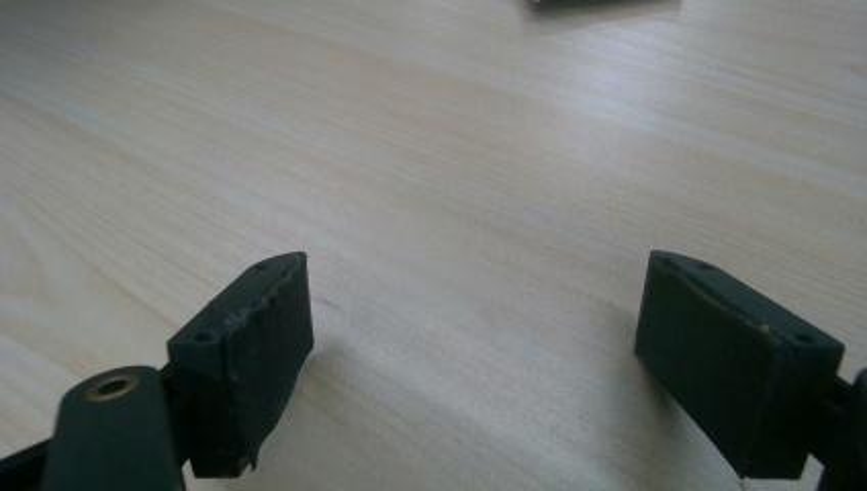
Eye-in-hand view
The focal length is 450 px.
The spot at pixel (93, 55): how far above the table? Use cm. The spot at pixel (93, 55) is 0.0 cm above the table.
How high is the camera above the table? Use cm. The camera is 10.3 cm above the table.
